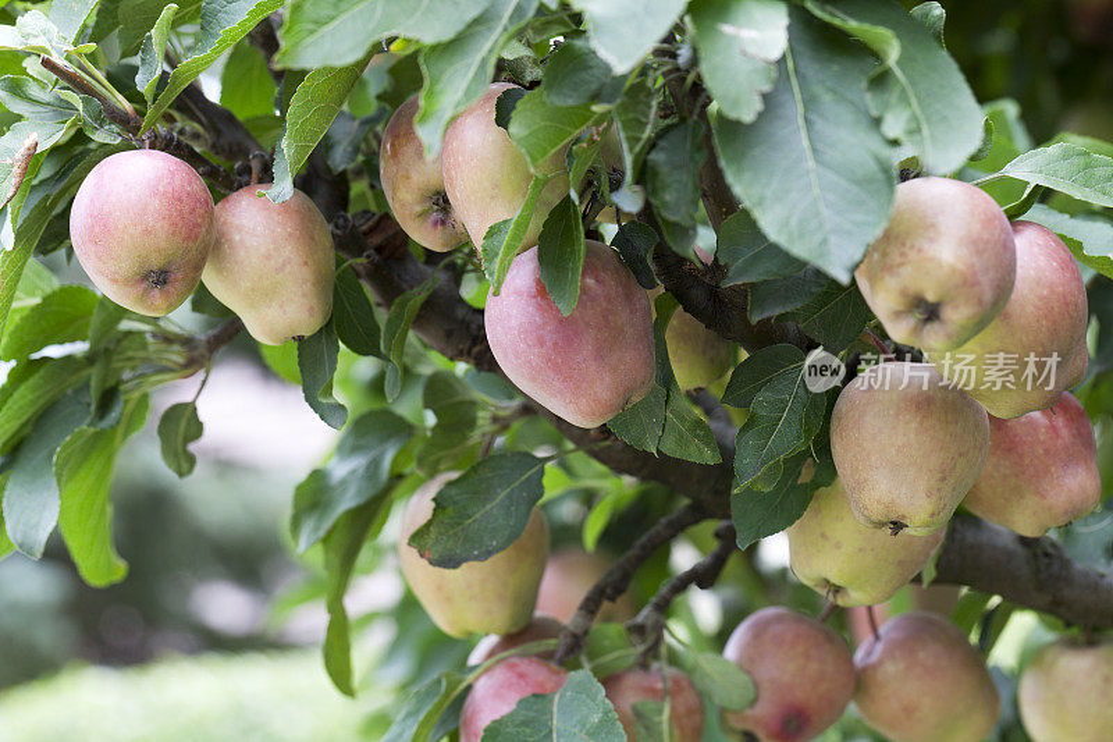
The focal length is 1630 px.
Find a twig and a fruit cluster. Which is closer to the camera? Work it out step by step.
Twig: at (623, 577), depth ≈ 86.9 cm
Fruit cluster: at (203, 244), depth ≈ 65.9 cm
Depths: 65.9 < 86.9
Closer: fruit cluster
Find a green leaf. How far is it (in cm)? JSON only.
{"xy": [814, 152], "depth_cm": 53.1}
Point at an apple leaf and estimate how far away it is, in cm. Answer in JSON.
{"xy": [93, 494], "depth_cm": 86.2}
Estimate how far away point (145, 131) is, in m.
0.676
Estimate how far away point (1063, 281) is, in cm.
61.0
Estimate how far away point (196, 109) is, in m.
0.742
